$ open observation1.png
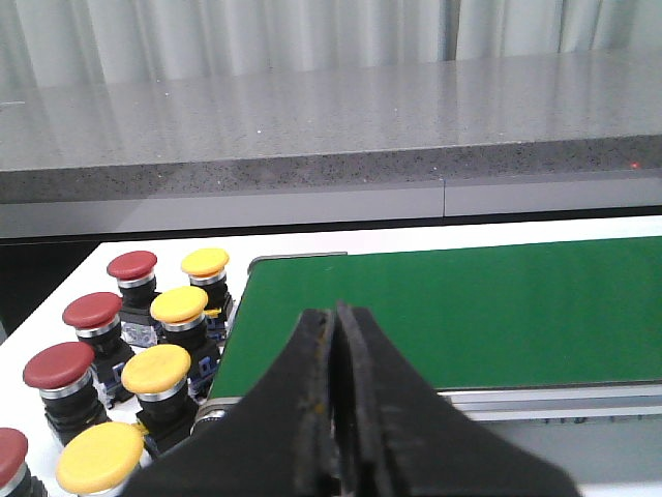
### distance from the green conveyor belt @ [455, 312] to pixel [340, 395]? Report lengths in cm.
23.0

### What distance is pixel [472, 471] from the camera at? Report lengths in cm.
5.4

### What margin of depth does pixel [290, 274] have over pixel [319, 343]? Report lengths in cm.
28.7

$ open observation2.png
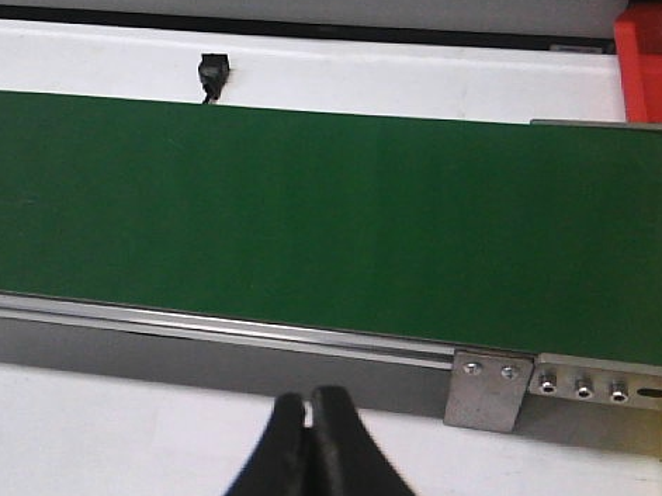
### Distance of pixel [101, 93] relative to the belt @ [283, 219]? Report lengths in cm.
27.1

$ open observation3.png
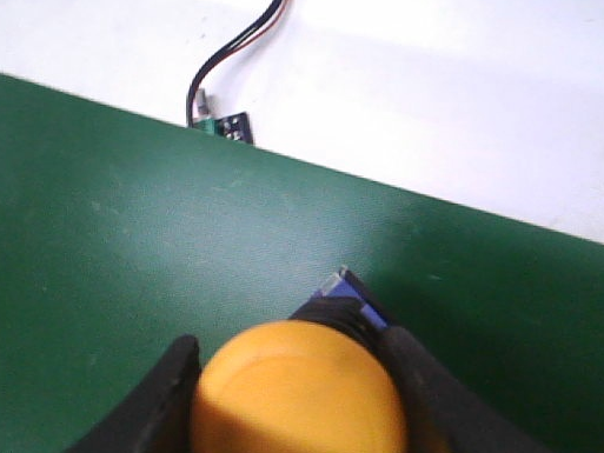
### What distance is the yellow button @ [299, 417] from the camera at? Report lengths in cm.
8.7

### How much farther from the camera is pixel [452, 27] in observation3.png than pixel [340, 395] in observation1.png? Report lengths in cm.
17.0

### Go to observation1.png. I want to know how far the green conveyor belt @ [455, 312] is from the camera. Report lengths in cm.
32.3

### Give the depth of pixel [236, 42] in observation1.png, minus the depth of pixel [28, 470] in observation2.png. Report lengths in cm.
68.9

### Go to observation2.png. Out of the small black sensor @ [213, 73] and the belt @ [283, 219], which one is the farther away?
small black sensor

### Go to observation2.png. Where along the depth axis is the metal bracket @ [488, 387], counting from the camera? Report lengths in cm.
31.3

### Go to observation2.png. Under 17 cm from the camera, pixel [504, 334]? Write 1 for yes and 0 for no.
0

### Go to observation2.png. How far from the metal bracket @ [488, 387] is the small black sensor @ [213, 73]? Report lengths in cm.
33.7

